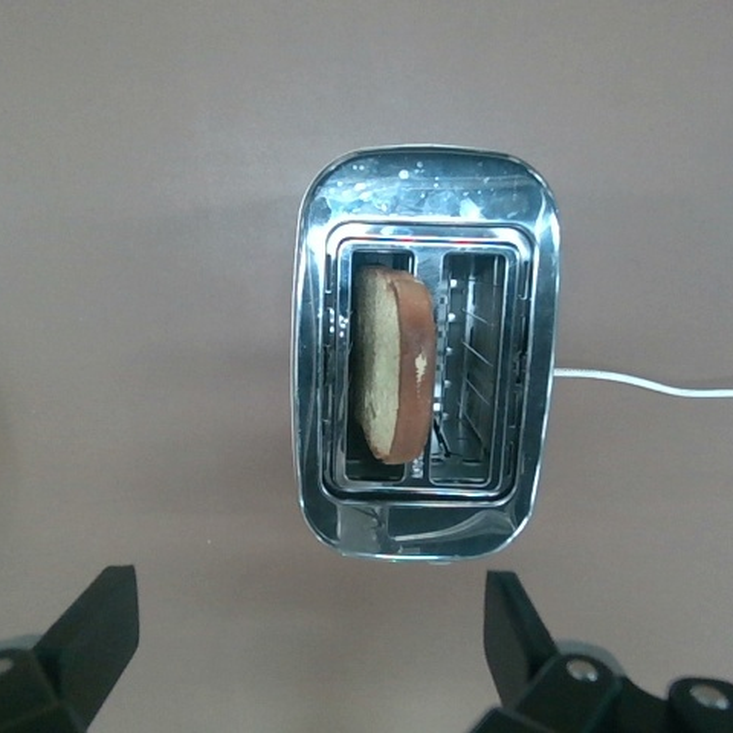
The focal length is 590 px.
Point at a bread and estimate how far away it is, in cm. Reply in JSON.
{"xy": [394, 339], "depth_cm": 30.5}
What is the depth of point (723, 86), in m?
0.488
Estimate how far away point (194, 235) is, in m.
0.514
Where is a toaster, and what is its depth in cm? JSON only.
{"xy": [460, 217], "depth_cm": 32.8}
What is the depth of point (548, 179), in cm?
50.3
